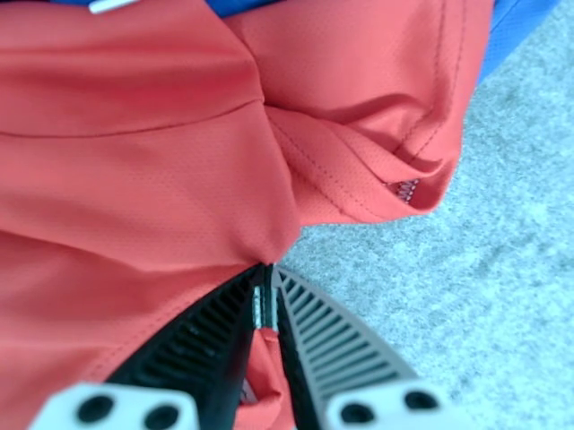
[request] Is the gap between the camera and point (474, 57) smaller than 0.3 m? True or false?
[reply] True.
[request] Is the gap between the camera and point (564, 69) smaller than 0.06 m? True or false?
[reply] False.
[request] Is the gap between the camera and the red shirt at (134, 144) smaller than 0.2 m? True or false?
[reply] True.
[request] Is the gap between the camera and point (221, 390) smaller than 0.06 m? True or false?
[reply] False.
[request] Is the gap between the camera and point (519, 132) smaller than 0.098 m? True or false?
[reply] False.
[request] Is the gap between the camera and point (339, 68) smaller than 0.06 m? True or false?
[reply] False.
